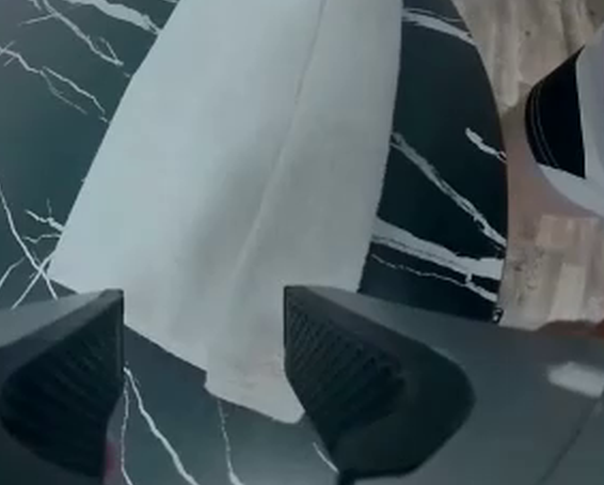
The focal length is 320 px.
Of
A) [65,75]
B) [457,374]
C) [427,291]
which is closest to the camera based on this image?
[457,374]

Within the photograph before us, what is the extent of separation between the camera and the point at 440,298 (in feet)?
0.531

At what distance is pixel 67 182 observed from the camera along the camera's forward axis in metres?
0.175

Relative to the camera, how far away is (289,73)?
0.181 m

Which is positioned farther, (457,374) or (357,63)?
(357,63)

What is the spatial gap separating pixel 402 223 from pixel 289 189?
0.059m

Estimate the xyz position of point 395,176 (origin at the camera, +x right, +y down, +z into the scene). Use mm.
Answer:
(49, -32, 170)

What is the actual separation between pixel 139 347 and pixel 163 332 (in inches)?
0.64

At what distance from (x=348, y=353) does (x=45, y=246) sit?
7.60 inches

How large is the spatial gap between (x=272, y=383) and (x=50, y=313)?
0.380 feet

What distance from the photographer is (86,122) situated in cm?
18.1

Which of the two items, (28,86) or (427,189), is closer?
(427,189)

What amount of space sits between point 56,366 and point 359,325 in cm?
6.7

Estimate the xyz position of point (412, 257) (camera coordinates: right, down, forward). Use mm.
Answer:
(53, 8, 165)

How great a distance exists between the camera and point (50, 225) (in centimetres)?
17.1

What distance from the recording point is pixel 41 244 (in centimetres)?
17.0

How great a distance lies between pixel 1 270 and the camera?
0.168 metres

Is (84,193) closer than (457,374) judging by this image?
No

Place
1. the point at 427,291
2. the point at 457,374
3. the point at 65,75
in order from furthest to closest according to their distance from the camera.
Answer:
the point at 65,75 > the point at 427,291 > the point at 457,374

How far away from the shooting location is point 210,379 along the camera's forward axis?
15.9 cm

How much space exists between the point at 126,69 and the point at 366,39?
171mm

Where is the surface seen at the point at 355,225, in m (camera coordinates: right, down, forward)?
(0.026, -0.008, 0.167)

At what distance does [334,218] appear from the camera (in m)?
0.167
